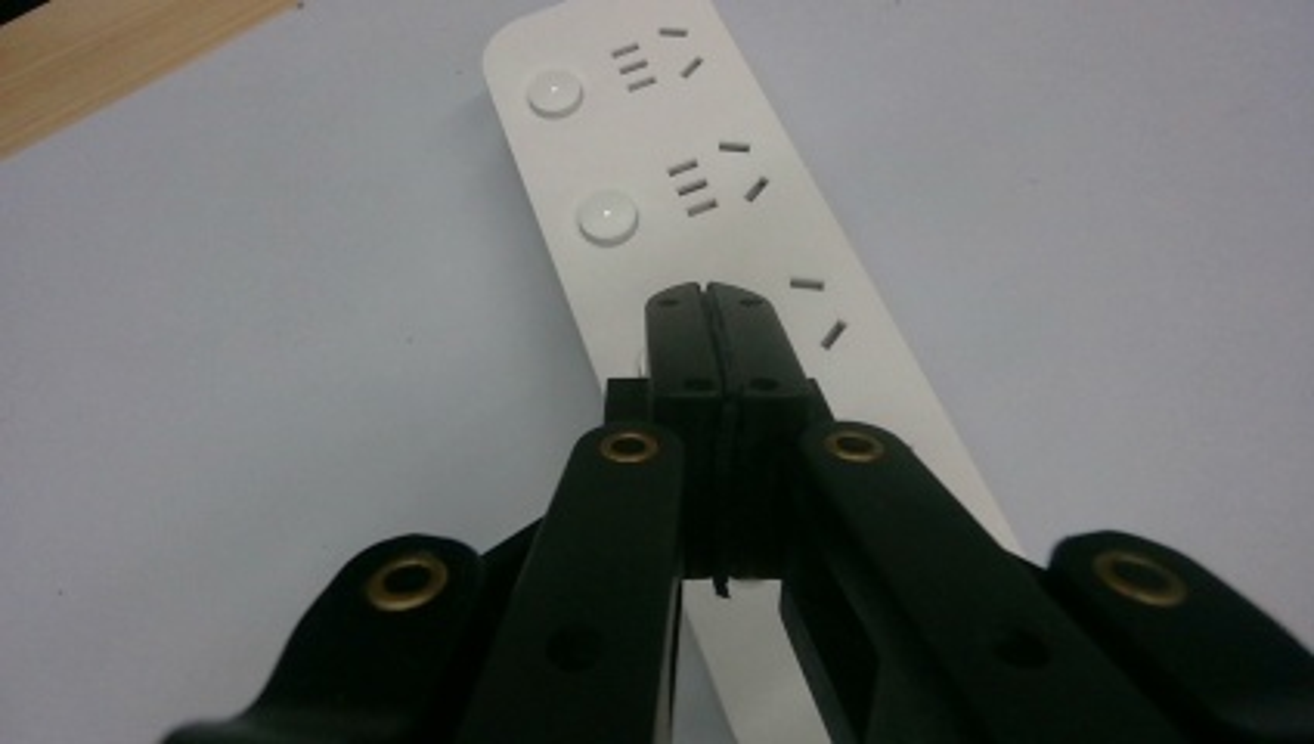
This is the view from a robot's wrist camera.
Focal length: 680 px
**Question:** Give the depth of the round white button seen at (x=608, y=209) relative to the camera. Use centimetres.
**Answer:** 16.8 centimetres.

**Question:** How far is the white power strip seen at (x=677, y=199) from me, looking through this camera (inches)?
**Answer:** 6.7 inches.

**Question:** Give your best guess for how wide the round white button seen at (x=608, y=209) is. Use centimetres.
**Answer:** 1.4 centimetres.

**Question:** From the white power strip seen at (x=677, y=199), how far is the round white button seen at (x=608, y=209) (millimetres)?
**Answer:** 17 millimetres.

